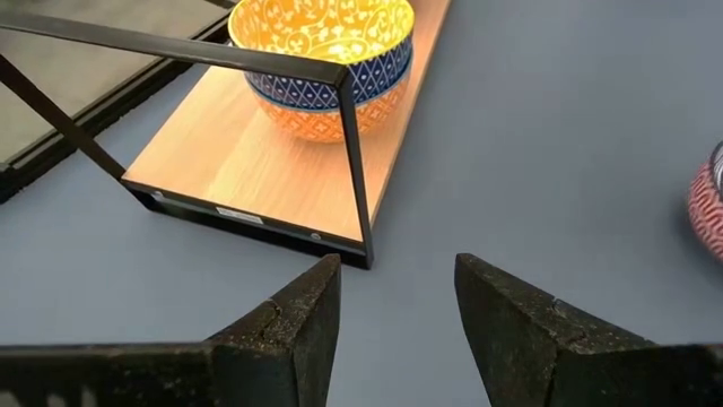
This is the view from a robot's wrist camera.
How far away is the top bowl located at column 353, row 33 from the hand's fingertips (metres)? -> 0.229 m
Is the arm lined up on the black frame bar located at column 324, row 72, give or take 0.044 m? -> Nope
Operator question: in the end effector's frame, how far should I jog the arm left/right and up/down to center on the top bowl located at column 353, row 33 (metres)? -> 0.020 m to the left; 0.085 m up
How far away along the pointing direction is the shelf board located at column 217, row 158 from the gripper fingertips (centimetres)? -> 18.3 cm
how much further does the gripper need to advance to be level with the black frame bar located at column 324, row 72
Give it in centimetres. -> 4.2 cm
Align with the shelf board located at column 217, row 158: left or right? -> Left
